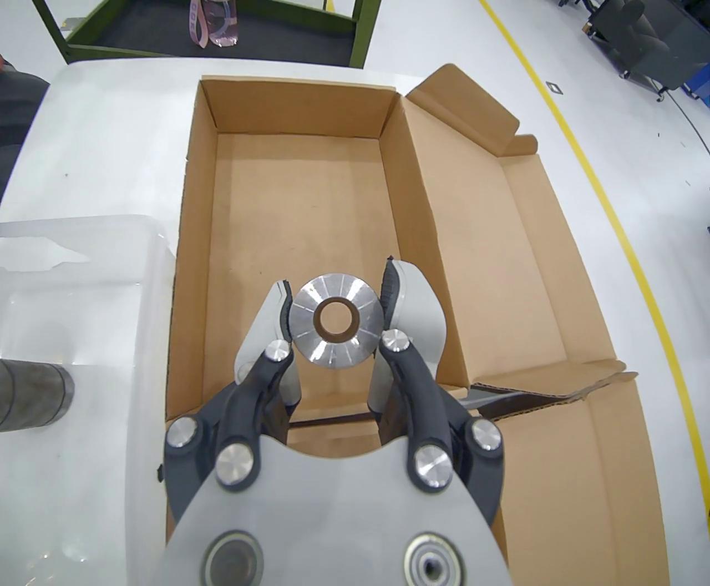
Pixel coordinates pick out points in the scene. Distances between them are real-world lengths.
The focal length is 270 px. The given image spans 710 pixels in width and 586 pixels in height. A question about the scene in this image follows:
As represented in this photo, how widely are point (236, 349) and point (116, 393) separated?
0.105 m

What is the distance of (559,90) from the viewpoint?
5.524 feet

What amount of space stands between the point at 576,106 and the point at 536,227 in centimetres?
215.2

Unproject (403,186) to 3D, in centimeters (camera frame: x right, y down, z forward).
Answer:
(6.1, -10.7, 29.3)

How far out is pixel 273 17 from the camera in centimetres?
69.7

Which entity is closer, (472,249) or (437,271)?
(437,271)

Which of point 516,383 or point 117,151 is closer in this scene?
point 516,383

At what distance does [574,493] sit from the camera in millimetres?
222

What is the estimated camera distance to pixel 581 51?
205.2 cm

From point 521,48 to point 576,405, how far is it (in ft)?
8.516

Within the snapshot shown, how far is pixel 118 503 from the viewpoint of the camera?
0.633 feet

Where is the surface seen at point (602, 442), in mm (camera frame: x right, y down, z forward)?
(289, 181, 274)

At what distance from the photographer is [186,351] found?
0.639ft

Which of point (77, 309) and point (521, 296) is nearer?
point (77, 309)

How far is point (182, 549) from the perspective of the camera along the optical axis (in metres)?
0.044

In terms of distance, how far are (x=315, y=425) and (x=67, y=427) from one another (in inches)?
8.50

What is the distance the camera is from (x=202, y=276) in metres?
0.243
